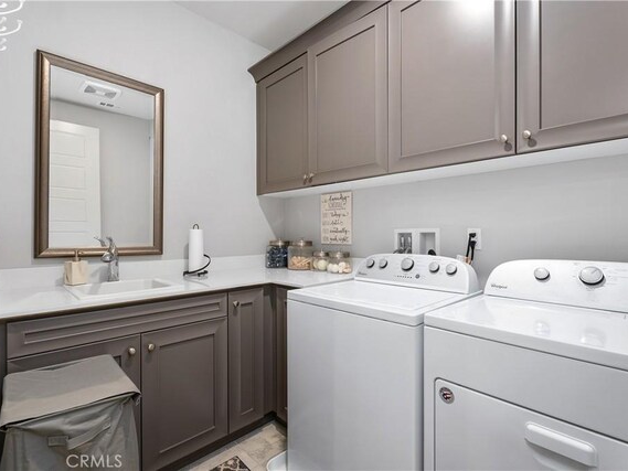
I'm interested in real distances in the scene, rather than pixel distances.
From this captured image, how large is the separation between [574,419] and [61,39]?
2589mm

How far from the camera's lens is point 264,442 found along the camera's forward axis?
5.94 ft

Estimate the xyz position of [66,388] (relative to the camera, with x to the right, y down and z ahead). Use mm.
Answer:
(-792, 492, 1046)

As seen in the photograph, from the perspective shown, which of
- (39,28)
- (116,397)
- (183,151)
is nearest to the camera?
(116,397)

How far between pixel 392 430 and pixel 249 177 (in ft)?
6.42

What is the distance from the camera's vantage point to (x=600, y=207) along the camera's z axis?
50.6 inches

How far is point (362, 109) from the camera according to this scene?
5.79 feet

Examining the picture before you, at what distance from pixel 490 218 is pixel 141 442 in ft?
6.34

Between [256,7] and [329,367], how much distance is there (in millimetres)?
2231

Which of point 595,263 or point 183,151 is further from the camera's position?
point 183,151

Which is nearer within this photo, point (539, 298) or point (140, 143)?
point (539, 298)

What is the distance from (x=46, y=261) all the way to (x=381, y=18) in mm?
2107

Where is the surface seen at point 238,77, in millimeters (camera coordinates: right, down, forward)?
(-563, -1189, 2430)

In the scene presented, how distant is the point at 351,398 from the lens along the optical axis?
1212mm

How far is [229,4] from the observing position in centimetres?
211

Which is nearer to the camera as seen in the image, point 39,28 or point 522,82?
point 522,82

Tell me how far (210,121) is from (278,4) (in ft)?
2.86

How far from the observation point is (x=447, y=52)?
1416 millimetres

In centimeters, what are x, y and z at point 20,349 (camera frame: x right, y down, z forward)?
(-104, 40, 116)

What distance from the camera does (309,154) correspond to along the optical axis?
80.9 inches

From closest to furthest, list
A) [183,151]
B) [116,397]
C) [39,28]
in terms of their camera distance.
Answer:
[116,397], [39,28], [183,151]

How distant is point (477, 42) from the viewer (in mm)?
1324

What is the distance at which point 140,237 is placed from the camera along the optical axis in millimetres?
1959
